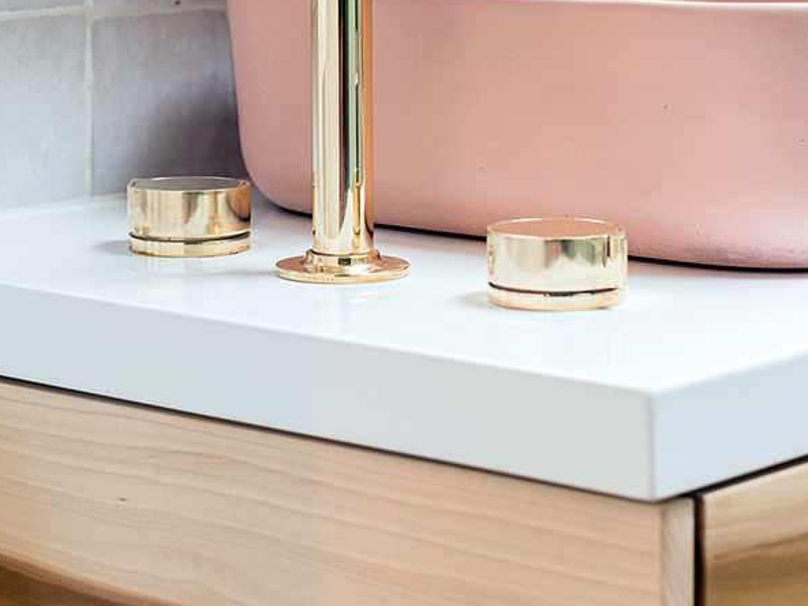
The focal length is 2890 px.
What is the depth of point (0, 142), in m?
1.35
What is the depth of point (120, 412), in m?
1.10
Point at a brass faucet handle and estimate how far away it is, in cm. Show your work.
Pixel: (557, 264)
Edge pixels: (487, 264), (625, 265)
Size in pixels = √((625 − 487)² + (265 − 264)²) = 138 px
Real size ≈ 5.2 cm
Distance from the camera = focal length × real size ÷ size in pixels = 2890 × 5.2 ÷ 138 = 108.9 cm
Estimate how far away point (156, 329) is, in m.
1.09
